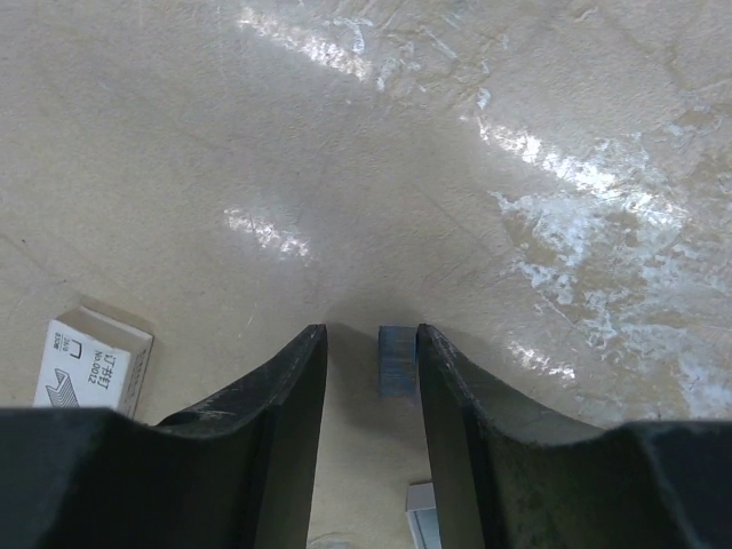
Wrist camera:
Please verify whether the lens is less than 420 mm from point (25, 363). Reply YES or NO.
=> YES
Please tell me the depth of point (463, 214) as seen from the camera. Give it in millimetres. Tell me briefly.
=> Somewhere near 140 mm.
How far is point (654, 240) from where the picture was taken in millimetres? Answer in a sentence.
=> It's roughly 136 mm from the lens.
How far from the camera would you say point (301, 328) is in millimetres? Tell me briefly.
=> Somewhere near 156 mm.
Calculate the distance from point (25, 363) to point (384, 307). Give it in millimetres. Tell me briefly.
=> 144 mm
